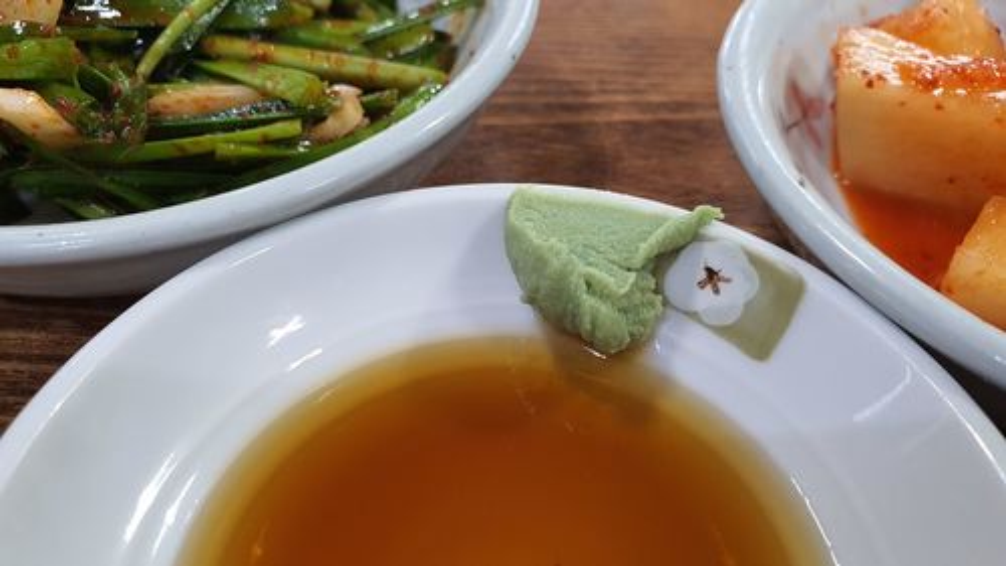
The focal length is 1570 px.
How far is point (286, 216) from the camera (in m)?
0.228
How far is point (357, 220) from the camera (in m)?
0.230
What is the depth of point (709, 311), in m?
0.228
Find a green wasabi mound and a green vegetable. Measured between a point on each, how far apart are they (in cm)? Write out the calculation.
Green wasabi mound: pixel (594, 262), depth: about 22.2 cm
Green vegetable: pixel (326, 63), depth: about 25.7 cm
Difference across the image: about 5.3 cm
Depth difference = 25.7 - 22.2 = 3.5 cm
Distance = sqrt(difference across the image^2 + depth difference^2) = sqrt(5.3^2 + 3.5^2) = 6.4 cm
